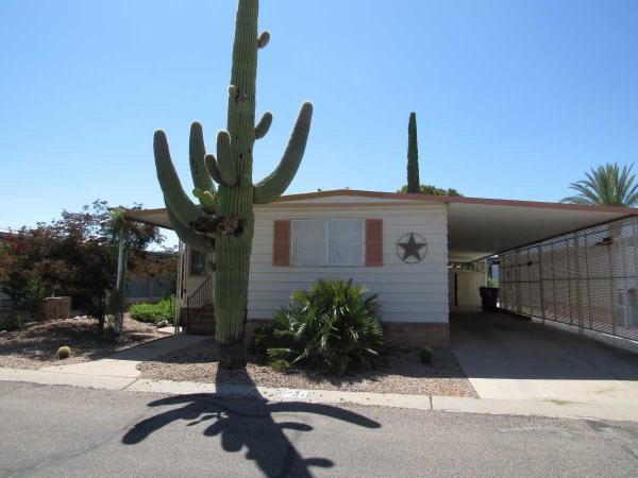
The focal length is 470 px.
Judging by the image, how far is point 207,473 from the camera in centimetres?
391

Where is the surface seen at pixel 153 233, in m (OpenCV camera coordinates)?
(-4.27, -0.15, 12.03)

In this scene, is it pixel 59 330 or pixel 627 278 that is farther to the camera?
pixel 59 330

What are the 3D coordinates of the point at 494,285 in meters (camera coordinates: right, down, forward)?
(12.51, 3.29, 33.09)

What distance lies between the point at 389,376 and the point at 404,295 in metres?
2.43

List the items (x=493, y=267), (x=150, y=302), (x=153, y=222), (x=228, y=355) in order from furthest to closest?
1. (x=493, y=267)
2. (x=150, y=302)
3. (x=153, y=222)
4. (x=228, y=355)

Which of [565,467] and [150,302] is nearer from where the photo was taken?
[565,467]

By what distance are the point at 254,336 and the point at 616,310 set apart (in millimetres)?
7949

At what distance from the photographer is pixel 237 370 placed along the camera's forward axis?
7645 millimetres

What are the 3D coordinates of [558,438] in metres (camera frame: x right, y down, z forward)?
(2.52, 2.09, 4.89)

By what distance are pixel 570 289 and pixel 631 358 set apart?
3907 mm

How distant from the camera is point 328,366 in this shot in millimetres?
7539

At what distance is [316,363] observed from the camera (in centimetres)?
782

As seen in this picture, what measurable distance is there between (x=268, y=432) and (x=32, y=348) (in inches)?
288

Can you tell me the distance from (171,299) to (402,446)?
1372cm

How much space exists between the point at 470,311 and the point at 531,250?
5.71 metres

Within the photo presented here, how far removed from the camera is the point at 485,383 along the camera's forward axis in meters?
7.13

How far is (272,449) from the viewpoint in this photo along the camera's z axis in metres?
4.43

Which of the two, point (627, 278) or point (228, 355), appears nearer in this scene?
point (228, 355)

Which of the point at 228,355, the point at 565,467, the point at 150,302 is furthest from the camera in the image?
the point at 150,302

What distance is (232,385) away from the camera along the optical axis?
22.9ft

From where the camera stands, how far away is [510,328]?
13641 mm

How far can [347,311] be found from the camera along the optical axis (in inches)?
313
